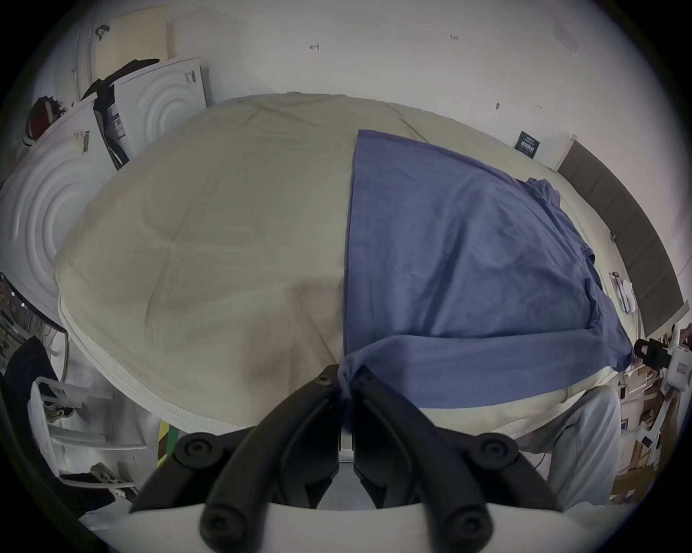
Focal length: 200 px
The camera depth at the spot at <253, 274> is 171mm.
The camera depth at the spot at <237, 223> is 202mm.
The camera depth at the spot at <412, 207> is 241mm.
The camera depth at the spot at <388, 174> is 277mm.
